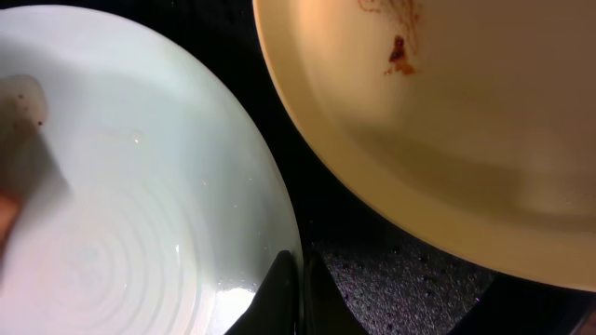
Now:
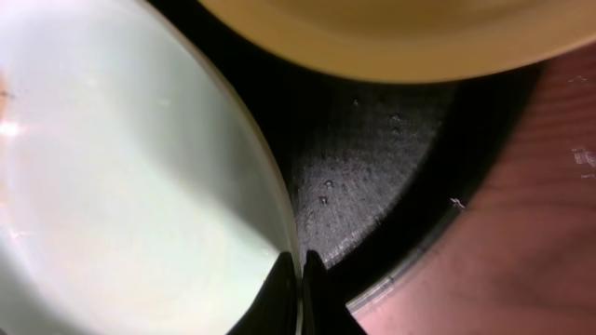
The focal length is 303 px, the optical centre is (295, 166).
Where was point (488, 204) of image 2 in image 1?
out of view
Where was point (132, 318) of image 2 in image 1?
out of view
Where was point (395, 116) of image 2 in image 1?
[432, 280]
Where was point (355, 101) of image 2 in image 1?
[393, 251]
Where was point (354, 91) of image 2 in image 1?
[397, 241]
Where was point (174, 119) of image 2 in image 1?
[202, 213]
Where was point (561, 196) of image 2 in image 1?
out of view
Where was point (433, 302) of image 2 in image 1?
out of view
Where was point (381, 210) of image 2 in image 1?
out of view
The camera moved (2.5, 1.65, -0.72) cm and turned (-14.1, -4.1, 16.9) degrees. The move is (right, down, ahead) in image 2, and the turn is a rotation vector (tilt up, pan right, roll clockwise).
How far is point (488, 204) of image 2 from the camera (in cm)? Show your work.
Match in image 1: out of view, so can't triangulate
Depth ≈ 12.7 cm
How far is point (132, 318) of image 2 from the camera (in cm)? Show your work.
Match in image 1: out of view, so can't triangulate
Depth ≈ 14.6 cm
